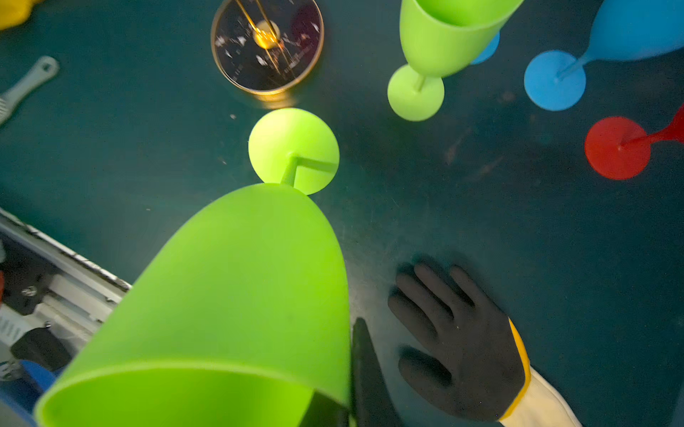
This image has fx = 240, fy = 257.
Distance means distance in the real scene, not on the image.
I'm wondering how far the point at 408,243 is from the point at 611,178.
26.0 centimeters

Tell which is farther away: the point at 574,241 or the point at 71,74.
The point at 71,74

Find the distance between the point at 108,169 and the camera.
35.3 centimeters

The point at 244,116 closer than 80 centimeters to the lens?
Yes

